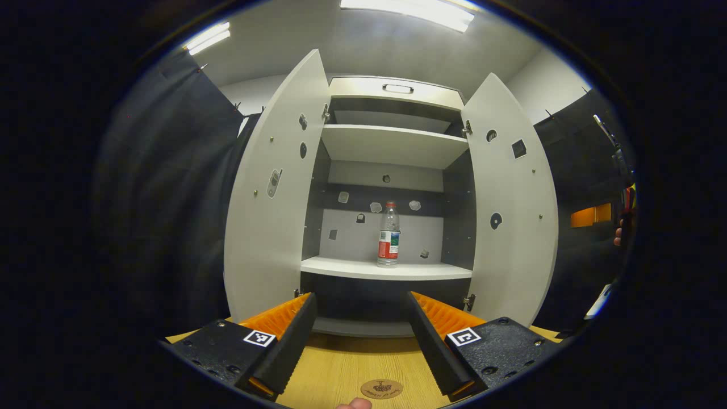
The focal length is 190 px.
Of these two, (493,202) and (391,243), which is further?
(391,243)

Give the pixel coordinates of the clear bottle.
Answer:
(389,241)

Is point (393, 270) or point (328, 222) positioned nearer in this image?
point (393, 270)

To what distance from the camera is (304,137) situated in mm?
366

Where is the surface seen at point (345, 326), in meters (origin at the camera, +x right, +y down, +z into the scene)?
(-0.051, 0.431, 0.462)

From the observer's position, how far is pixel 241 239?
0.637ft

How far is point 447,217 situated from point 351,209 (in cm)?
36.7

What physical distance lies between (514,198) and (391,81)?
23.37 inches

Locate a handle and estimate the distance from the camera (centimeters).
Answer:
(397, 89), 50.1 centimeters

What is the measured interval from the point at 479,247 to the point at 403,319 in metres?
0.394

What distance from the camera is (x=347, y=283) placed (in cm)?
59.9

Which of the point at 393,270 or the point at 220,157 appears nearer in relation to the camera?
the point at 393,270

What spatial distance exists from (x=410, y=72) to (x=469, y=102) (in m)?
1.510

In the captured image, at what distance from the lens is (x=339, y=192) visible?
0.691 metres

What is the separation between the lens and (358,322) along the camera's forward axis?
0.491 meters

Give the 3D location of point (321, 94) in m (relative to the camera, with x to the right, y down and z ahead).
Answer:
(-0.113, -0.356, 0.406)

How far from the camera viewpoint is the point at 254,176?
215 mm

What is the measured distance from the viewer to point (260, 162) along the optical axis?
22.4cm

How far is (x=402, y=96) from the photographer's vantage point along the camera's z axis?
1.619ft

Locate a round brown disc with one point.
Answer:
(381, 389)
